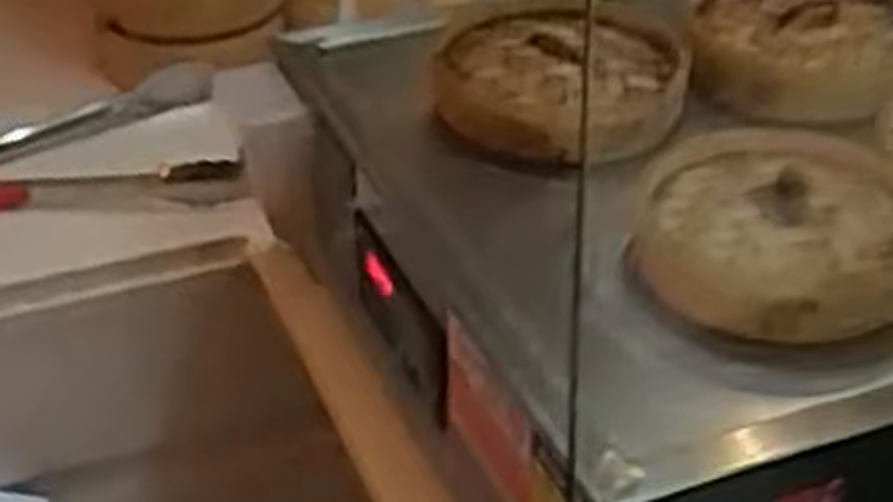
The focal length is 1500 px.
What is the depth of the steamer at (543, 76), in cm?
89.7
